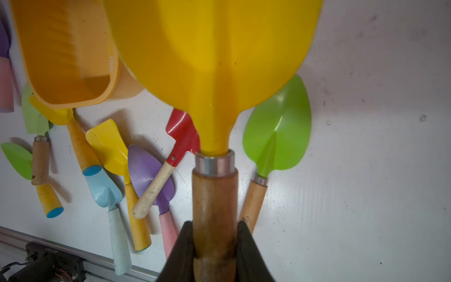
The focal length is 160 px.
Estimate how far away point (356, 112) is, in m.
0.168
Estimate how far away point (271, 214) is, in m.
0.214
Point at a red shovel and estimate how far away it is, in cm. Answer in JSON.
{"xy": [180, 128], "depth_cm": 22.8}
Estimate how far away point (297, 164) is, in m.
0.189
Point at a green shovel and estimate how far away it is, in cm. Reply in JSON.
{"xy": [277, 129], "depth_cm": 18.9}
